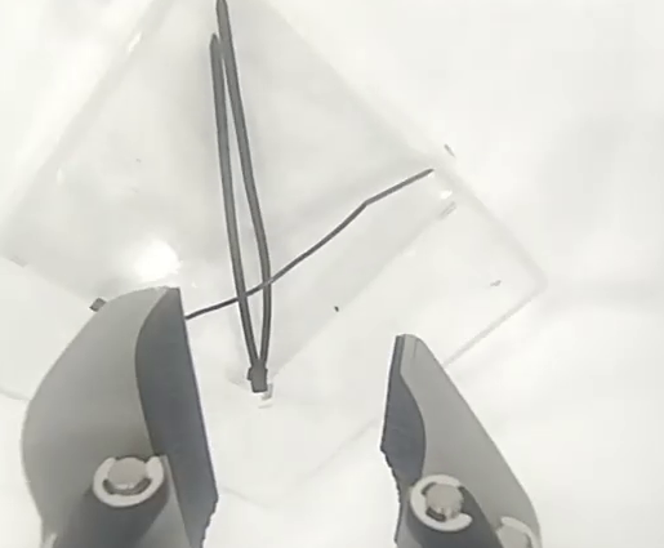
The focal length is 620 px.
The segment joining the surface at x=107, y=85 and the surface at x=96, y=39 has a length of 0.01 m.
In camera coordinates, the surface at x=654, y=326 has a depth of 0.21 m.
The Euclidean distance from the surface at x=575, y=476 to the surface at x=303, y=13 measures 0.20 m.
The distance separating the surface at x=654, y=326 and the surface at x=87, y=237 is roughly 0.18 m.
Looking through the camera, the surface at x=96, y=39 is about 0.13 m away.
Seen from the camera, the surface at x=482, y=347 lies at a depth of 0.20 m.
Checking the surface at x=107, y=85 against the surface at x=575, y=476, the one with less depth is the surface at x=107, y=85.
